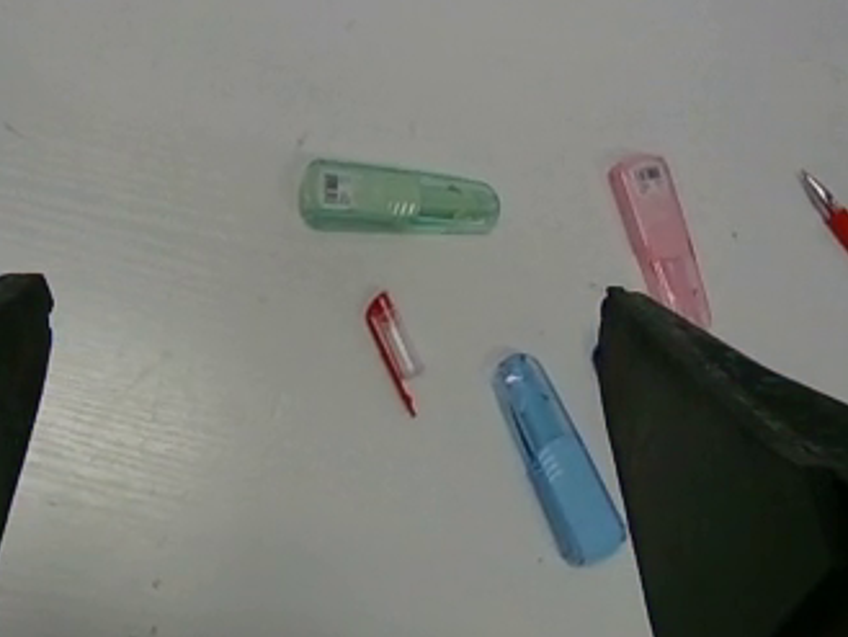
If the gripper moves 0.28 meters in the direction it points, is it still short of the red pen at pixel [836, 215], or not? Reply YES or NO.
NO
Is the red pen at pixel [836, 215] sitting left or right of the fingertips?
right
